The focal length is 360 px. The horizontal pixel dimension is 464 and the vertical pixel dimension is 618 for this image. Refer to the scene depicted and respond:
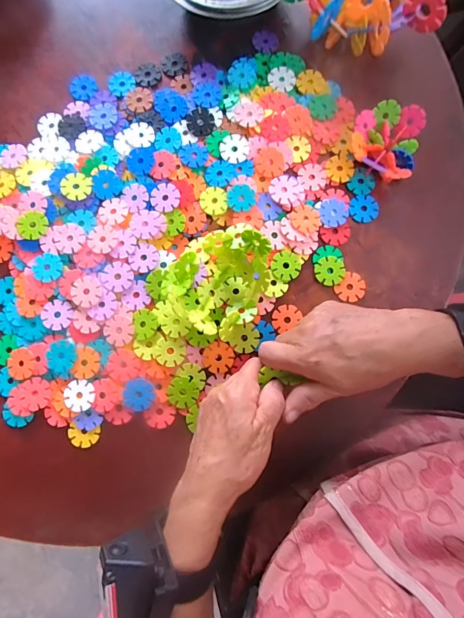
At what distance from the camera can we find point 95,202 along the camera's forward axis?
38.8 cm

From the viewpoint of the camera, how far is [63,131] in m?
0.409

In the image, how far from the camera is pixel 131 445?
0.358 meters

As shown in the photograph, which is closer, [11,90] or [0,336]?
[0,336]

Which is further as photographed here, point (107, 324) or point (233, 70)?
point (233, 70)

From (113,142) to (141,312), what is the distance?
19.8cm

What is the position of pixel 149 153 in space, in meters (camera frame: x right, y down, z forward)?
(-0.091, -0.172, 0.393)

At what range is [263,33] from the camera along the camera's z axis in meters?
0.419

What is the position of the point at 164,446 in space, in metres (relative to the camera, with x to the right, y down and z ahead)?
(-0.068, 0.137, 0.356)

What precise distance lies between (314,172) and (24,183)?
0.321 meters

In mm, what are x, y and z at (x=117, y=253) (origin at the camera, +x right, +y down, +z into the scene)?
(-121, -59, 376)

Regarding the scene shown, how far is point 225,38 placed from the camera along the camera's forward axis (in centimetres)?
41.7

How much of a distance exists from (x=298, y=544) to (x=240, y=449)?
0.081m

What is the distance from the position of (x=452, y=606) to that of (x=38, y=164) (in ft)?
1.677

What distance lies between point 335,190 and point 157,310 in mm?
234

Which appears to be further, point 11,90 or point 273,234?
point 11,90

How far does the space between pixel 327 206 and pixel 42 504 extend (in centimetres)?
42.4

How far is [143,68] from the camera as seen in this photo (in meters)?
0.422

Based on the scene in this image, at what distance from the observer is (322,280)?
377 millimetres

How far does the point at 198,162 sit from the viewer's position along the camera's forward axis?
15.32 inches

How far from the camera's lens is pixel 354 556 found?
24.7cm
